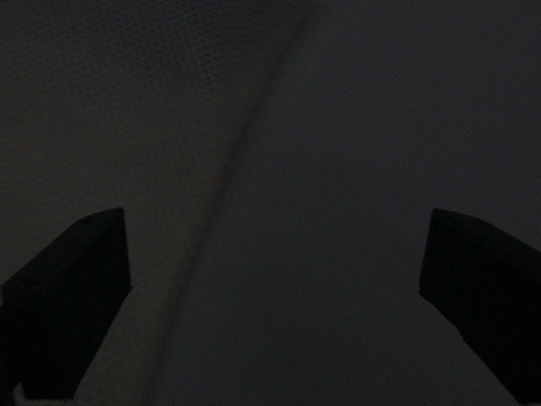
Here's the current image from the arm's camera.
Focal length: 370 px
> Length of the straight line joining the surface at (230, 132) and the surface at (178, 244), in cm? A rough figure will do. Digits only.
6
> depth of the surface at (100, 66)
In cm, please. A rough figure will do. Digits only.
17
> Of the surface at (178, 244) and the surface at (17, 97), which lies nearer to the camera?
surface at (178, 244)
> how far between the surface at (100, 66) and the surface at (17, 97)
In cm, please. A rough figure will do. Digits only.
4
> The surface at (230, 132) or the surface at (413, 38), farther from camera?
surface at (413, 38)
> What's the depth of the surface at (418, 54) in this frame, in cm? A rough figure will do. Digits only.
25
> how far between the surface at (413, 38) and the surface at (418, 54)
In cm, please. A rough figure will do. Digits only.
2
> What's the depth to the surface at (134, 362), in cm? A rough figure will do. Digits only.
12
